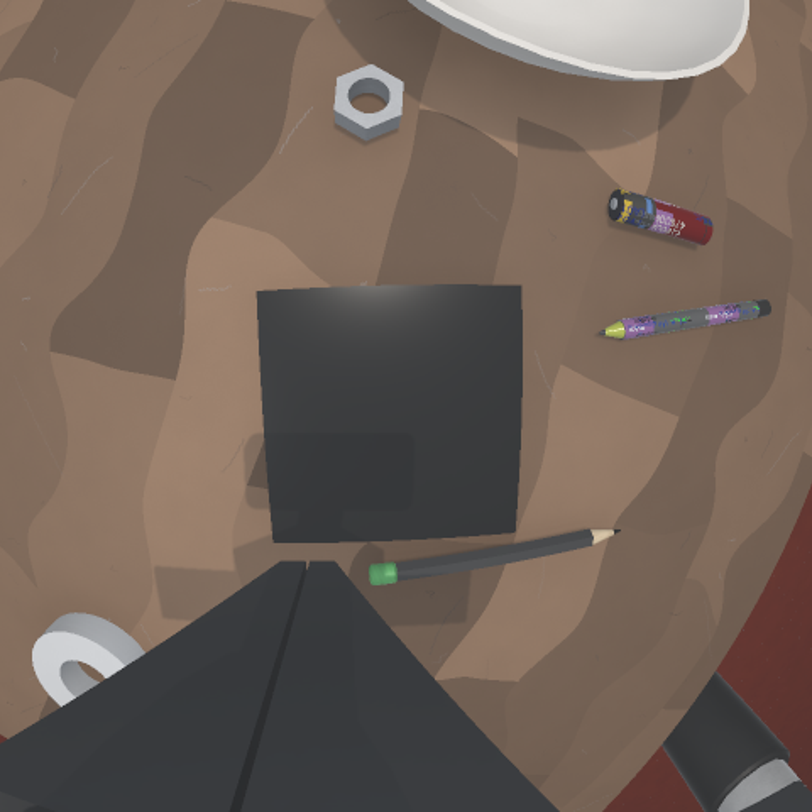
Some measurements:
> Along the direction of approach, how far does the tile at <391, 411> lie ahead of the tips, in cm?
about 8.8cm
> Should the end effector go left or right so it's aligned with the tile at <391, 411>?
right
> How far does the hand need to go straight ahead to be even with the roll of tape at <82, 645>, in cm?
about 7.8cm
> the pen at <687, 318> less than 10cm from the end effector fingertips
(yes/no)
no
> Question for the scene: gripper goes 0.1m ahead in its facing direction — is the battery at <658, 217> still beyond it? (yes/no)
no
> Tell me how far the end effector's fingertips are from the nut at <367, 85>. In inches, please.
about 7.1in
